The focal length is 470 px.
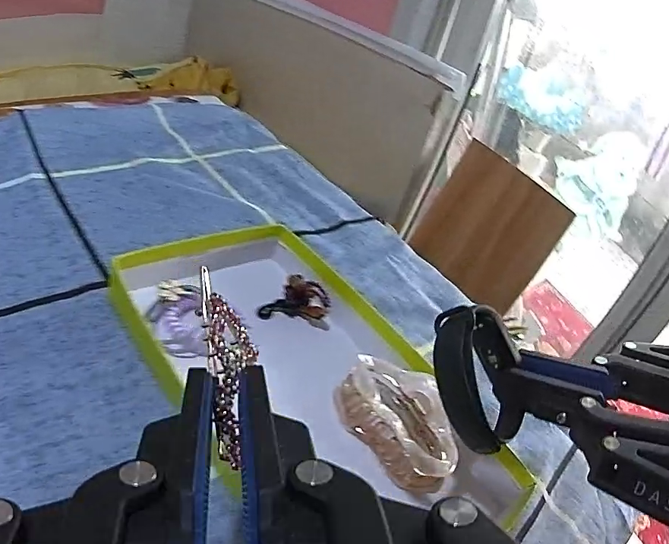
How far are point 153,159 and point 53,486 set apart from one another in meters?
0.352

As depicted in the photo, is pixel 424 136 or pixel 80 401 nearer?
pixel 80 401

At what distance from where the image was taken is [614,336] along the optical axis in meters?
0.867

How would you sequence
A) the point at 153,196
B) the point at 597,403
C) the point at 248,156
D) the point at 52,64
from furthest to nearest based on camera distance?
the point at 52,64 → the point at 248,156 → the point at 153,196 → the point at 597,403

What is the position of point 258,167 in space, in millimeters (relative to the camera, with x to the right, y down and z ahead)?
(-82, -116, 505)

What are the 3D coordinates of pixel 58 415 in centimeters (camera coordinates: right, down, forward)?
(-14.5, 8.0, 21.1)

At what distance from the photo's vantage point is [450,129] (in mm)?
956

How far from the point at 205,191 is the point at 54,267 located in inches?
7.10

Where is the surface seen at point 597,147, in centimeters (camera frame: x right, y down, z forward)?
(56.8, -24.4, 84.4)

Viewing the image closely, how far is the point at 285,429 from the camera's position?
0.093 metres

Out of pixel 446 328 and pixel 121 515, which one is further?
pixel 446 328

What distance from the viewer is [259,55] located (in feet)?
3.788

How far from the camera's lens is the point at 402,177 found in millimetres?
947

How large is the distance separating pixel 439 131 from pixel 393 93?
0.397ft

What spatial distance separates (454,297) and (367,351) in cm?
14.2

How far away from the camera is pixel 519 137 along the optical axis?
3.179 ft

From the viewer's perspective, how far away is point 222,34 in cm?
124.1

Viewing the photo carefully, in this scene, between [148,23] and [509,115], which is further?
[148,23]

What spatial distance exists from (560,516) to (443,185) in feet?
2.758

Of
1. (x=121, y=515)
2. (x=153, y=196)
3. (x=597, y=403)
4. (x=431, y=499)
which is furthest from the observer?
(x=153, y=196)

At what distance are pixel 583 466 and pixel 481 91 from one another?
0.935 meters

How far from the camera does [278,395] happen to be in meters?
0.280

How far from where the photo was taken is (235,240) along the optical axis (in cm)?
34.7
